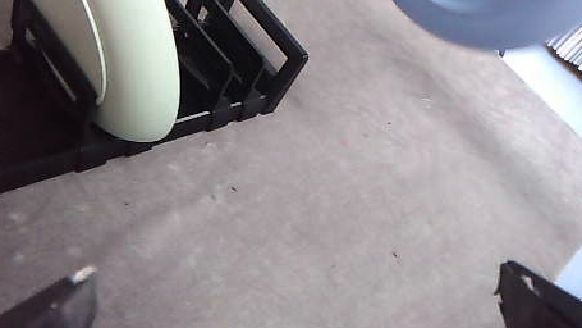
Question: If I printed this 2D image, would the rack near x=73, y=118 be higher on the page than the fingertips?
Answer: Yes.

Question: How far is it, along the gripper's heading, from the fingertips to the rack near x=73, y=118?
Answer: 297 mm.

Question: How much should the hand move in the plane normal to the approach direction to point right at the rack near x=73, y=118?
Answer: 165 mm left, then 61 mm down.

